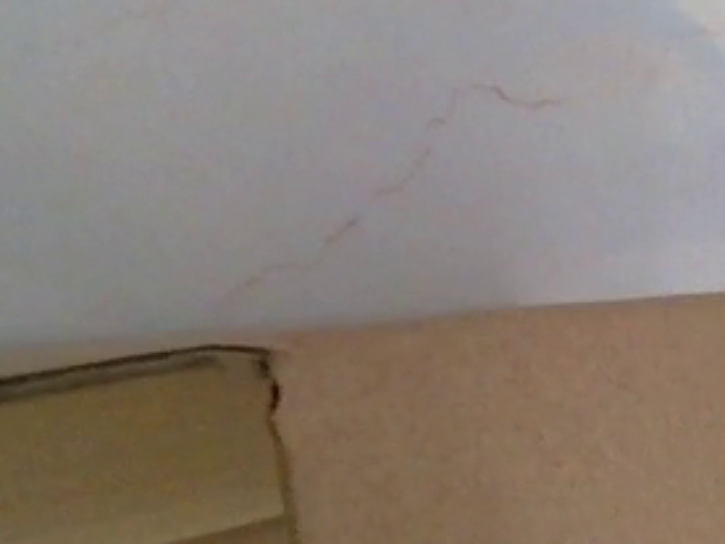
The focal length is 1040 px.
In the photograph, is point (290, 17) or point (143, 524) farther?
point (290, 17)

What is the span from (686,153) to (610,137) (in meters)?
0.072

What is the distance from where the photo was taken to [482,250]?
367 mm

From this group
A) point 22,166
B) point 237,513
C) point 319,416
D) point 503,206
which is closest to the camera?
point 319,416

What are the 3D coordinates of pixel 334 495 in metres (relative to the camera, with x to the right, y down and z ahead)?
(-0.002, 0.017, 0.080)

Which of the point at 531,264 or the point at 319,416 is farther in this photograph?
the point at 531,264

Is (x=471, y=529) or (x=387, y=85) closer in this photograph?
(x=471, y=529)

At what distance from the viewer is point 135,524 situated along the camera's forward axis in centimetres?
24.9

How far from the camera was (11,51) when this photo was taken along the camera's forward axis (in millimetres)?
242

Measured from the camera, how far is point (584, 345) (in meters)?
0.110

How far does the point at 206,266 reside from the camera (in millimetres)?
278

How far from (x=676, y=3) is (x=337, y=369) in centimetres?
46.3

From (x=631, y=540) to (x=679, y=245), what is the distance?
0.388 metres

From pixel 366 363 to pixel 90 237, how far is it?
0.182 meters

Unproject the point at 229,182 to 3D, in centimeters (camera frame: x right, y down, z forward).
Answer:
(-3.6, -2.4, 28.6)

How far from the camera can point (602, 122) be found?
1.429 ft

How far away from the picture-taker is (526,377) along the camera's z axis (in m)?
0.101

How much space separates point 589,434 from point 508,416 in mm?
15

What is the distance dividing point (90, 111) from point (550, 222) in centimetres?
20.0

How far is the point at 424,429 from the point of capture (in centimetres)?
8.9

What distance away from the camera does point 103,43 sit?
26.0 centimetres

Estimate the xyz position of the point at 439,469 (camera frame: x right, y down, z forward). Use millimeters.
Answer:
(7, 17, 89)

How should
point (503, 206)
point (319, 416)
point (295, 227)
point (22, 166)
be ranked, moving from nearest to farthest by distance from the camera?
point (319, 416) → point (22, 166) → point (295, 227) → point (503, 206)
